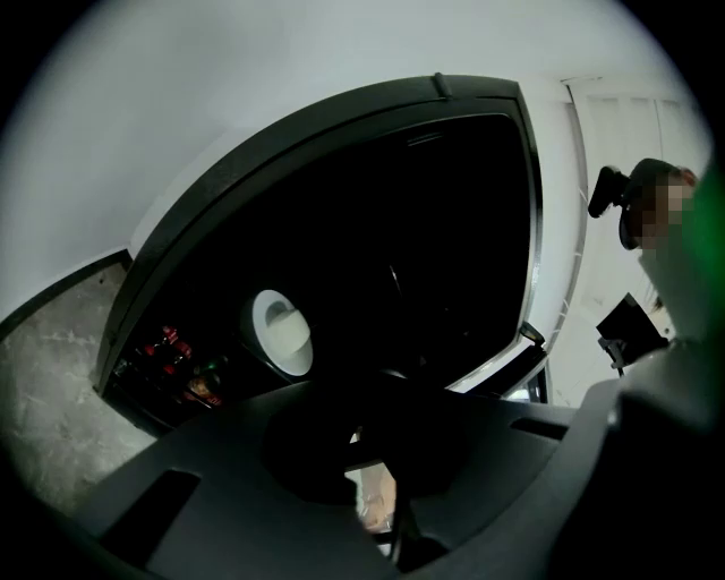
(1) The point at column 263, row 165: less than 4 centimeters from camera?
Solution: no
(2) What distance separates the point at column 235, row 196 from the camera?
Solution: about 7.4 centimeters
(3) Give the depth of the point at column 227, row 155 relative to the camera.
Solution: about 6.1 centimeters
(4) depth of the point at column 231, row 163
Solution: about 6.4 centimeters
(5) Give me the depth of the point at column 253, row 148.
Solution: about 6.4 centimeters
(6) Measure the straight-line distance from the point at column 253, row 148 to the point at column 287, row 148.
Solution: about 1.8 centimeters
